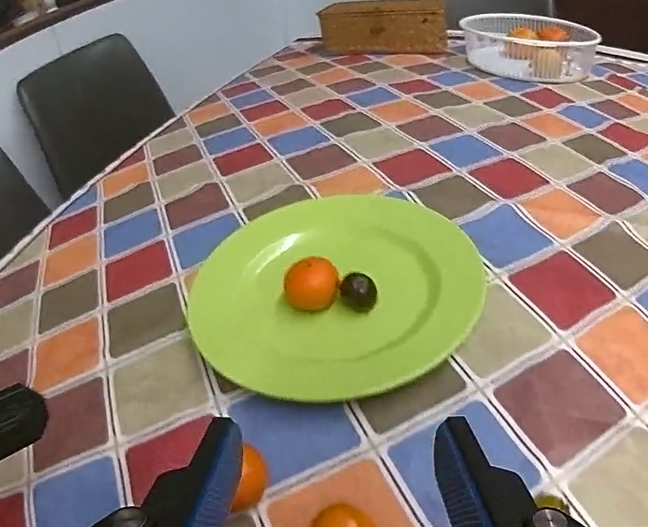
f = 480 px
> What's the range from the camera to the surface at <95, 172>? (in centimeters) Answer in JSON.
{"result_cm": 104.2}
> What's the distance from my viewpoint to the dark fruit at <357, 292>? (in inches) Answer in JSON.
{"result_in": 13.1}
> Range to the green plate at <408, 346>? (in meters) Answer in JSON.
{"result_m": 0.299}
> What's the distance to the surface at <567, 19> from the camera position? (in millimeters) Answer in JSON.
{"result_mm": 1873}
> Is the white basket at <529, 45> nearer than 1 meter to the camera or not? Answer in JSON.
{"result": true}
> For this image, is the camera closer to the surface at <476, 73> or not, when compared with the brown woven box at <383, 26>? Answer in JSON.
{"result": true}
